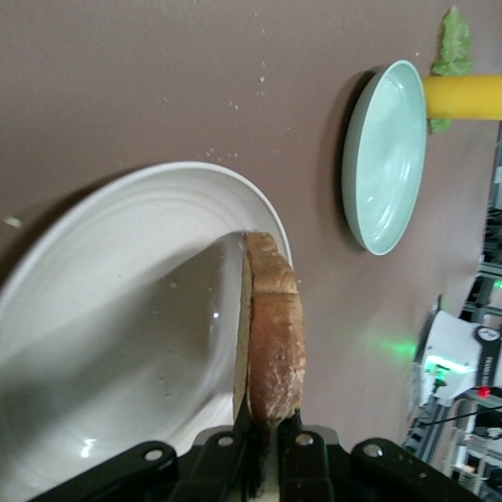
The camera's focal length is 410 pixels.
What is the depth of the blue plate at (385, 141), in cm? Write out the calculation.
True size ≈ 19.1 cm
Edge pixels: (373, 252), (394, 63)
Apparent size = √((394 - 373)² + (252 - 63)²) = 190 px
Distance = focal length · true size / apparent size = 410 · 19.1 / 190 = 41.2 cm
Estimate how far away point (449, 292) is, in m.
1.052
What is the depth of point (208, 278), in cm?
25.0
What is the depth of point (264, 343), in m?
0.129
